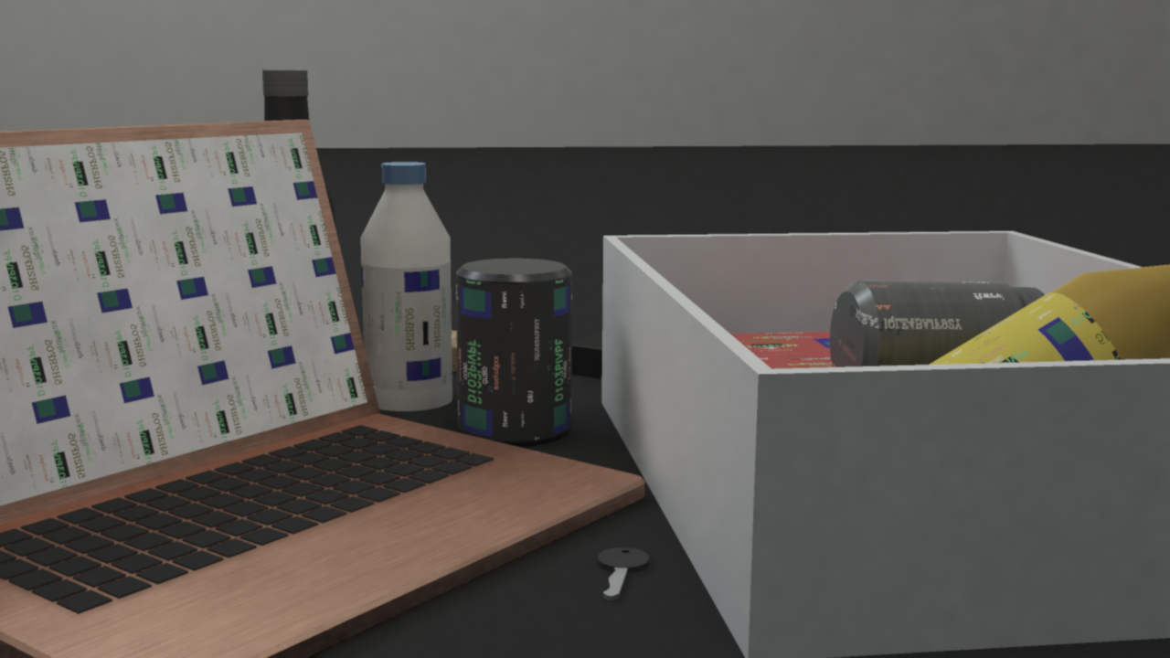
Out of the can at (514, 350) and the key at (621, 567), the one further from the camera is the can.
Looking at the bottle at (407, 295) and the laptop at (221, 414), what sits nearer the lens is the laptop.
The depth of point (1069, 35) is 390.9 cm.
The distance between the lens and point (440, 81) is 358.2 cm.
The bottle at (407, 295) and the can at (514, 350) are 11.7 cm apart.
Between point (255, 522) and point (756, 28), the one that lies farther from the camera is point (756, 28).
